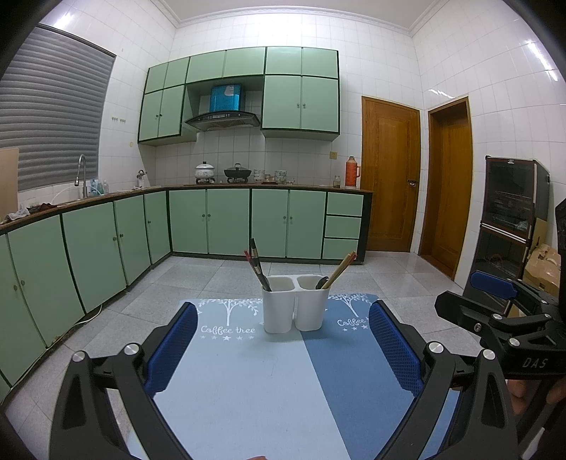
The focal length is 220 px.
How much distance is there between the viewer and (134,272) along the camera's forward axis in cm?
151.5

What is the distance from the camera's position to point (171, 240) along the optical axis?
2209mm

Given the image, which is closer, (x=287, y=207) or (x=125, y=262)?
(x=125, y=262)

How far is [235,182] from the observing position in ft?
7.266

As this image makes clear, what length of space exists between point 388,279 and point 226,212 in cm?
171.6

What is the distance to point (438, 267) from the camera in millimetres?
2091

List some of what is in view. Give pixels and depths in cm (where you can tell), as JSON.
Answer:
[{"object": "dark cabinet", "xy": [509, 219]}, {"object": "white two-cup utensil holder", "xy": [295, 303], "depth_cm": 46.8}, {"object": "blue mat", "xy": [269, 382], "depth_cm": 33.5}]

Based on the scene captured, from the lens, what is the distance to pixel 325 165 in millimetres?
2432

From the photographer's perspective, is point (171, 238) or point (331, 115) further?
point (171, 238)

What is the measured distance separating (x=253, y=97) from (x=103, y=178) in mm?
1943

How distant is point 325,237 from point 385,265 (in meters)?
0.776

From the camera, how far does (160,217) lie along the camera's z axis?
77.33 inches

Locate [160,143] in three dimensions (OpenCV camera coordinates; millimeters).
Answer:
(-1540, -1223, 2202)

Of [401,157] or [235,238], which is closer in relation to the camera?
[235,238]

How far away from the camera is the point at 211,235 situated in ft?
7.139

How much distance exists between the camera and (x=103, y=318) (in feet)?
3.392

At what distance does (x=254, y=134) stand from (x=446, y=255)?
2779 mm

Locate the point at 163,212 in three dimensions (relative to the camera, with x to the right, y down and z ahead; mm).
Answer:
(-1257, -294, 2028)
